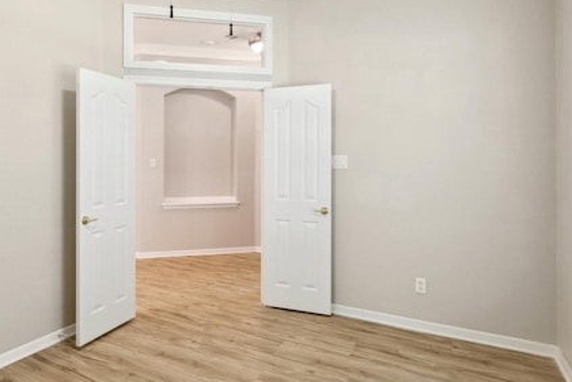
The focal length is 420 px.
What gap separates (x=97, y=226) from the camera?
2.95 metres

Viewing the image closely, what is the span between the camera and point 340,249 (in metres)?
3.73

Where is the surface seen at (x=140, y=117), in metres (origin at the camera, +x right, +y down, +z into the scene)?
(-2.02, -1.01, 5.50)

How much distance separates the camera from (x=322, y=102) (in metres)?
3.59

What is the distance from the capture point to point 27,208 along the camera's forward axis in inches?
105

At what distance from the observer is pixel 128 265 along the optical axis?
11.0 ft

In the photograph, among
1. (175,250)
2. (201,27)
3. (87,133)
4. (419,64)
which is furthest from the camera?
(175,250)

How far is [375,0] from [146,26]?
251 cm

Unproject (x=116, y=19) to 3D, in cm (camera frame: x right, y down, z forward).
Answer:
(-141, -142, 322)

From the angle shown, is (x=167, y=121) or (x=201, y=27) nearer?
(x=201, y=27)

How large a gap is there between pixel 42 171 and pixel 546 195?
3454 mm

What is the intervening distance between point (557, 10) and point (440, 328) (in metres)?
2.33

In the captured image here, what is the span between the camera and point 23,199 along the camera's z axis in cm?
262

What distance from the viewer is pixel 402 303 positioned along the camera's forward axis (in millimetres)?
3543

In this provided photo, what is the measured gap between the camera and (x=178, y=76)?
3.46 m

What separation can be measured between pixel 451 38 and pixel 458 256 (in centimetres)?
162

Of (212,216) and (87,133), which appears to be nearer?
(87,133)

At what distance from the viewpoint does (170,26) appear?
4.34 meters

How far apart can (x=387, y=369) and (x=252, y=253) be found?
3480mm

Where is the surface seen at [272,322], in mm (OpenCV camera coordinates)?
(-132, 1069, 3512)

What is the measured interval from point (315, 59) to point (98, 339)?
9.47 feet

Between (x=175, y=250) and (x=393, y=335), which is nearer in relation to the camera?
(x=393, y=335)

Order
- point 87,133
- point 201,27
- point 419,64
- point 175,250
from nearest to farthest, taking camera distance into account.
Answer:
point 87,133, point 419,64, point 201,27, point 175,250
